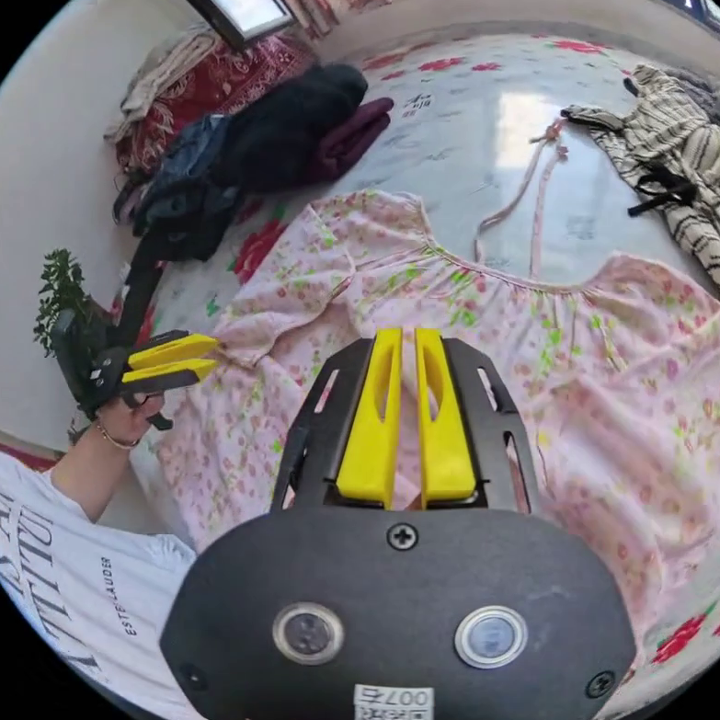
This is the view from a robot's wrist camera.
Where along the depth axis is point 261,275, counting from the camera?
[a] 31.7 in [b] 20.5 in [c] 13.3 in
c
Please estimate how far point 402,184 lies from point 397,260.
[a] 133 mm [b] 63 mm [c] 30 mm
a
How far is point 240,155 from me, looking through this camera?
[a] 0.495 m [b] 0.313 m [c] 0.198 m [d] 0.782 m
b
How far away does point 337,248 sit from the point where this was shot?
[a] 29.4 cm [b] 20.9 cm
a
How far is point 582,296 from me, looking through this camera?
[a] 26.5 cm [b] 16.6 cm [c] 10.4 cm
b
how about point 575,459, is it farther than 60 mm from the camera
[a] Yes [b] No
a
